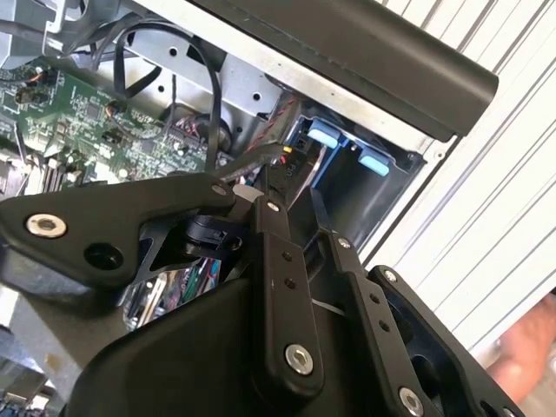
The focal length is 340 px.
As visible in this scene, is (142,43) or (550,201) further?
(550,201)

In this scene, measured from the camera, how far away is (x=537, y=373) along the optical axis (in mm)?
464

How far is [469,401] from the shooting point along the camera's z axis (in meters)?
0.08

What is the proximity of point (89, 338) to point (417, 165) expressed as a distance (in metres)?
0.17

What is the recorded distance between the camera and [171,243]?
0.10m

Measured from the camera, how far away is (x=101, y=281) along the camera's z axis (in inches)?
2.48

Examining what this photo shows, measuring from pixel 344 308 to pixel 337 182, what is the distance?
188 millimetres

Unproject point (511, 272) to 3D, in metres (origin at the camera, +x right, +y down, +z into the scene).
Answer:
(0.266, 0.073, 0.387)

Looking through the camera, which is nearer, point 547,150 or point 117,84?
point 117,84

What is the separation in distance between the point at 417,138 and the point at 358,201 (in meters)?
0.09

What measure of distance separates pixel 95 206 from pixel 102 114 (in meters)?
0.29

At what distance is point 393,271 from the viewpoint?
11.9 cm

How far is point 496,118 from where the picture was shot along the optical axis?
322 millimetres

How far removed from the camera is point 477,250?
379 mm

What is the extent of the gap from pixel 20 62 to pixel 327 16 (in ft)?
0.74

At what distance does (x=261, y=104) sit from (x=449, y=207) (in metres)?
0.24

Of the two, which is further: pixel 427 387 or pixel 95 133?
pixel 95 133

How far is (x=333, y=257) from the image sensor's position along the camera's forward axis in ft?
0.37

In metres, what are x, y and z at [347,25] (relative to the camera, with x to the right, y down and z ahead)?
(0.030, -0.079, 0.148)

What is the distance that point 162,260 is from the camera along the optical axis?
9.8 cm

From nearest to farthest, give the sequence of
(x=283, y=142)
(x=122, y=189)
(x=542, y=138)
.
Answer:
1. (x=122, y=189)
2. (x=283, y=142)
3. (x=542, y=138)

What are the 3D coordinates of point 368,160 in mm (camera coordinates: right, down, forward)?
(48, -25, 181)

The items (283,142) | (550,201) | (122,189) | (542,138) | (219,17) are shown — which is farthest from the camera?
(550,201)
